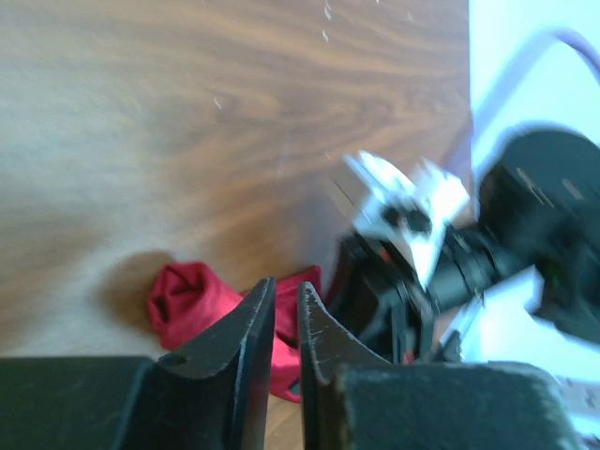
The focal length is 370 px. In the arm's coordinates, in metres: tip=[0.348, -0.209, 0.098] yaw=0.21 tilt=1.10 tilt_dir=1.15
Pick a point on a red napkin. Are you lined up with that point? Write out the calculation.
Red napkin: at (188, 299)
Going straight down, the gripper lands at: (186, 269)
Gap right in the image: about -0.001 m
Gap up in the image: about -0.015 m
Image right, in the arm's axes = (cos(yaw), sin(yaw)) = (cos(0.21), sin(0.21)) = (0.978, 0.208)
Image up, in the arm's axes = (-sin(yaw), cos(yaw)) = (-0.208, 0.978)
Move = gap right * image right + gap up * image up = -0.001 * (0.978, 0.208) + (-0.015) * (-0.208, 0.978) = (0.002, -0.015) m
Goal = tip + move = (0.348, -0.209) + (0.002, -0.015) = (0.350, -0.224) m
Length of the move = sqrt(0.002^2 + (-0.015)^2) = 0.015 m
Lined up (within 0.02 m)? 0.015 < 0.02, so yes
